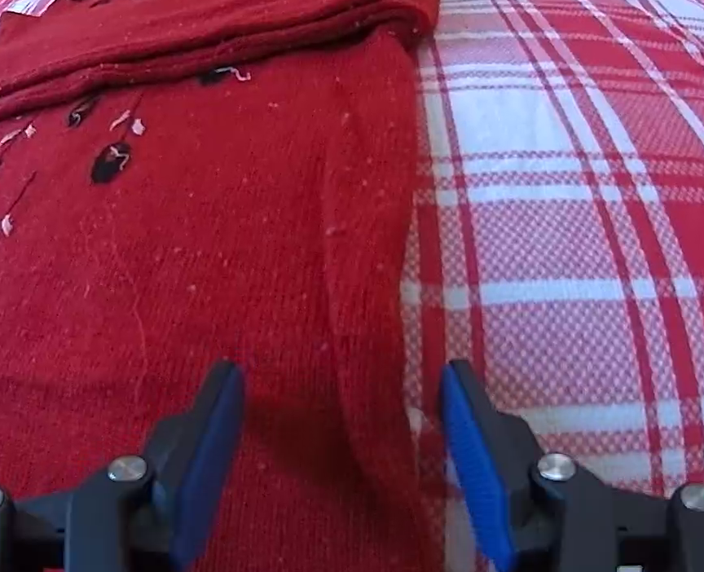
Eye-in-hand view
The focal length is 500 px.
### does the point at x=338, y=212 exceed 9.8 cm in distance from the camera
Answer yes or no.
Yes.

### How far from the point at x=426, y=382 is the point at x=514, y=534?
6.3 cm.

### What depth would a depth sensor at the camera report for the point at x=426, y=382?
12.7 cm.

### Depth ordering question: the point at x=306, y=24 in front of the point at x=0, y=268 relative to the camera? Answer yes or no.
No.

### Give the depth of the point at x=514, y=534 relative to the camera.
6.5 cm.

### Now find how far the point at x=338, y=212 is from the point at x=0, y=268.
14.8 cm.

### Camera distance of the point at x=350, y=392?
11.6 cm.

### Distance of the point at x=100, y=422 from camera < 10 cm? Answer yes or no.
No.

